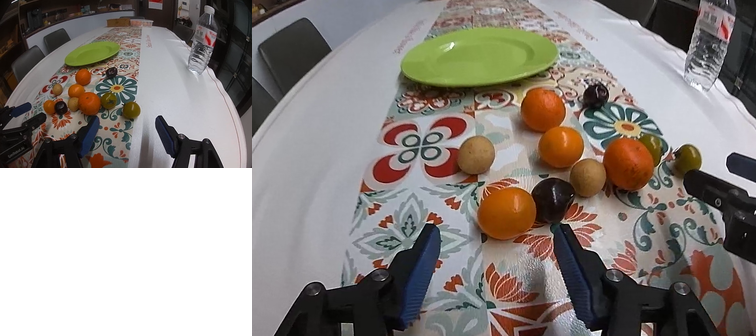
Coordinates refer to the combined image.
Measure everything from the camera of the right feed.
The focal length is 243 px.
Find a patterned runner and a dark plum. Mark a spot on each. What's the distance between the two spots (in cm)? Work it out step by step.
Patterned runner: at (456, 297), depth ~ 12.3 cm
Dark plum: at (553, 200), depth ~ 14.3 cm
Offset in the image plane ~ 7.9 cm
Depth offset = 14.3 - 12.3 = 2.0 cm
Total distance = sqrt(offset in the image plane**2 + depth offset**2) = sqrt(7.9**2 + 2.0**2) = 8.1 cm
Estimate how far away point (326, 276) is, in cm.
12.7
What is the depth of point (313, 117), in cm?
26.8
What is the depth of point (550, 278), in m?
0.129
